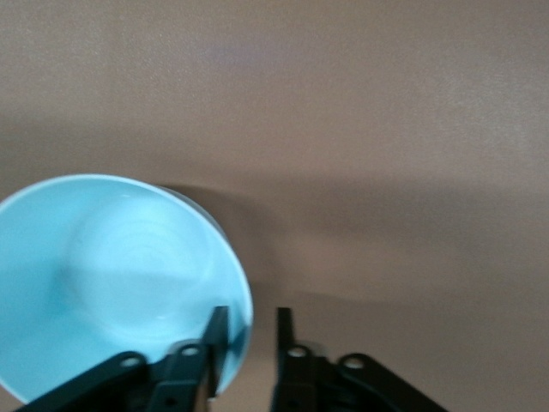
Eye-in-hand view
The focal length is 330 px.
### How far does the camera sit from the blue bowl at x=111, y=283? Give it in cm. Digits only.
18.1

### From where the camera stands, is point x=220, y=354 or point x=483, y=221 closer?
point x=220, y=354

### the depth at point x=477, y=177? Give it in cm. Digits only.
17.2

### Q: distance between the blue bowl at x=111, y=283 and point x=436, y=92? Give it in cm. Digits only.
19.7

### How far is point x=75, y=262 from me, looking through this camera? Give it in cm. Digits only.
17.8

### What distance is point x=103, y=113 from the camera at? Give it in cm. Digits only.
16.3

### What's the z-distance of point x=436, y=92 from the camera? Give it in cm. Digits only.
16.3

